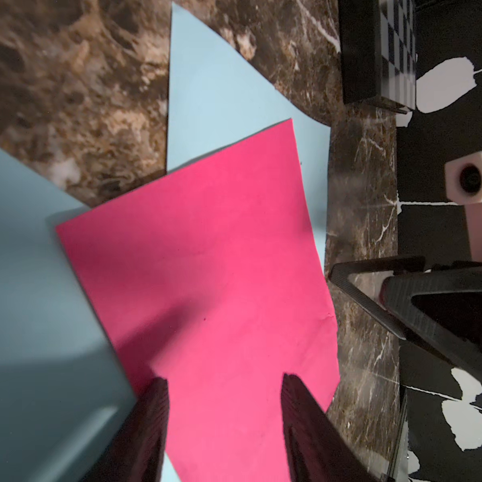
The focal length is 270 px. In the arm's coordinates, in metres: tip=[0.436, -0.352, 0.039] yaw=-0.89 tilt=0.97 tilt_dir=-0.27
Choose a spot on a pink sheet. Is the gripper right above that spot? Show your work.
Pink sheet: pixel (194, 258)
Spot straight below the gripper: (188, 372)
Error right in the image ≈ 0.002 m
Error up in the image ≈ 0.042 m
Image right, in the arm's axes = (cos(yaw), sin(yaw)) = (cos(-0.89), sin(-0.89)) = (0.629, -0.777)
Image up, in the arm's axes = (-sin(yaw), cos(yaw)) = (0.777, 0.629)
Move = error right × image right + error up × image up = 0.002 × (0.629, -0.777) + 0.042 × (0.777, 0.629) = (0.034, 0.025) m
New position = tip + move = (0.436, -0.352) + (0.034, 0.025) = (0.470, -0.327) m
Distance to move = √(0.034² + 0.025²) = 0.042 m
Lined up (within 0.02 m)? 0.042 ≥ 0.02, so no
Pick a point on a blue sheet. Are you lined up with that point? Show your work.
Blue sheet: pixel (226, 103)
Spot straight below the gripper: (188, 372)
Error right in the image ≈ 0.019 m
Error up in the image ≈ 0.107 m
Image right, in the arm's axes = (cos(yaw), sin(yaw)) = (cos(-0.89), sin(-0.89)) = (0.629, -0.777)
Image up, in the arm's axes = (-sin(yaw), cos(yaw)) = (0.777, 0.629)
Move = error right × image right + error up × image up = 0.019 × (0.629, -0.777) + 0.107 × (0.777, 0.629) = (0.095, 0.053) m
New position = tip + move = (0.436, -0.352) + (0.095, 0.053) = (0.531, -0.299) m
Distance to move = √(0.095² + 0.053²) = 0.109 m
Lined up (within 0.02 m)? 0.109 ≥ 0.02, so no
